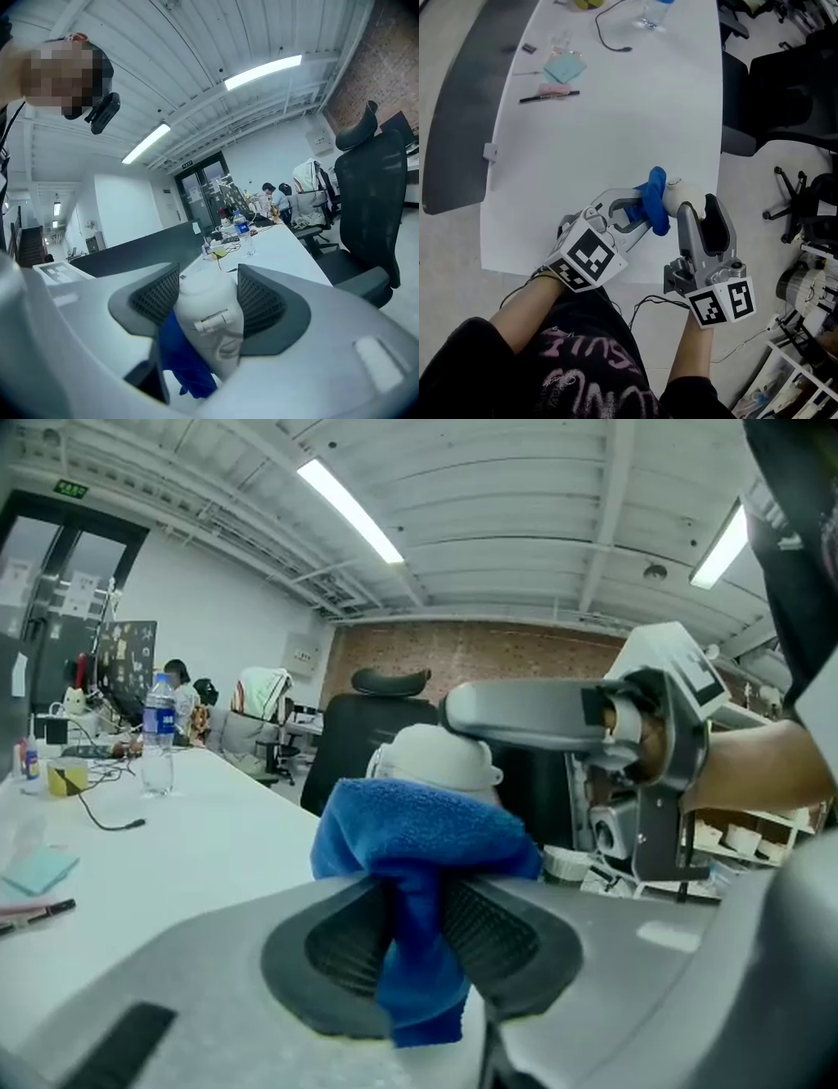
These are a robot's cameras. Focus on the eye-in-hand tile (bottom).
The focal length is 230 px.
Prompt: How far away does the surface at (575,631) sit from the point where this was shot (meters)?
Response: approx. 2.255 m

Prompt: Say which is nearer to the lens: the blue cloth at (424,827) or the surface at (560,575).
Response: the blue cloth at (424,827)

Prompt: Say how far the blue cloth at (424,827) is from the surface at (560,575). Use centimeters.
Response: approx. 295.6 cm

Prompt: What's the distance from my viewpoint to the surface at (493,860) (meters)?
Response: approx. 0.085 m

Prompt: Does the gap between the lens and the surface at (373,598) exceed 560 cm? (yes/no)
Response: no

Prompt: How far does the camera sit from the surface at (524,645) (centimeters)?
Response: approx. 247.6 cm

